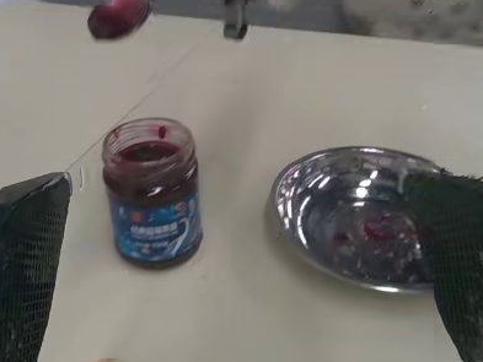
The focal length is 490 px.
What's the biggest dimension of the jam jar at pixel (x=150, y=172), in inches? About 3.4 inches, I think.
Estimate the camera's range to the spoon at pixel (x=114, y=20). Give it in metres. Somewhere near 0.219 metres.
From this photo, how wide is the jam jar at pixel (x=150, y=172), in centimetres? Something like 4.9 centimetres.
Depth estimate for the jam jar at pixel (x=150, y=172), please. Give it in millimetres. Depth: 253 millimetres.
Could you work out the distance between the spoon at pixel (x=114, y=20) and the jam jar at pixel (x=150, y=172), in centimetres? Approximately 7.9 centimetres.
